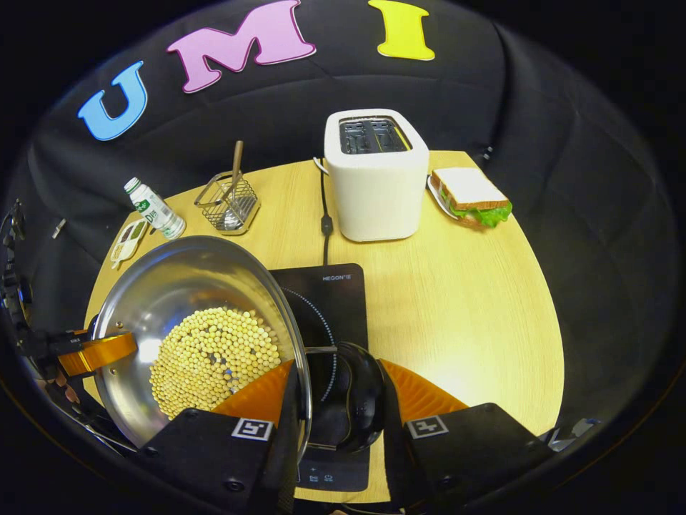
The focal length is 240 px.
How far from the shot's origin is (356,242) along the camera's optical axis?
0.370 meters

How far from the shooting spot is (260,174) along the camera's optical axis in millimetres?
554

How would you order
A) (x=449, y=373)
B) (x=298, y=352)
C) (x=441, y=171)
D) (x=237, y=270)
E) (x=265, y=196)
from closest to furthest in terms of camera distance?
1. (x=298, y=352)
2. (x=237, y=270)
3. (x=449, y=373)
4. (x=441, y=171)
5. (x=265, y=196)

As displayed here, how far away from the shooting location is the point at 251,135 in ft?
1.863

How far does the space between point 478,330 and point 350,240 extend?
0.813ft

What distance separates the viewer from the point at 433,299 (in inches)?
11.45

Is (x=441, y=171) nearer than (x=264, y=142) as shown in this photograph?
Yes

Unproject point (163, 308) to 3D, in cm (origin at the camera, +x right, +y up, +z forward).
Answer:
(-20.9, -6.6, 20.3)

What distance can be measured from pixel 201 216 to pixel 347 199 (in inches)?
16.74

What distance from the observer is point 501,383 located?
202mm

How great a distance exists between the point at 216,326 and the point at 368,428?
0.187 meters

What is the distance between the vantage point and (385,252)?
1.145ft

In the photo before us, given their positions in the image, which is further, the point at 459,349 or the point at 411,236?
the point at 411,236

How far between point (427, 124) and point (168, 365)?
0.881 metres

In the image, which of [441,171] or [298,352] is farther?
[441,171]

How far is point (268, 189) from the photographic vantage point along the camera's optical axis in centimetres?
50.7

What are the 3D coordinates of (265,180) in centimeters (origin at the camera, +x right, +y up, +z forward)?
(-19.4, 22.2, 53.1)

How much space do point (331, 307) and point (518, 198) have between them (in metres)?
0.834

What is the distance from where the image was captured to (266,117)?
52.3 cm

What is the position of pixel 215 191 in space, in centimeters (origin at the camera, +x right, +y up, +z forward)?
(-26.1, 15.7, 40.6)

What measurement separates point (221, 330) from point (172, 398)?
0.121 metres

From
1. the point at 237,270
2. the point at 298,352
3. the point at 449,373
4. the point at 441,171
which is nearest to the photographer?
the point at 298,352

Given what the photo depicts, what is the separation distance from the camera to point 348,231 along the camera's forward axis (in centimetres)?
34.4
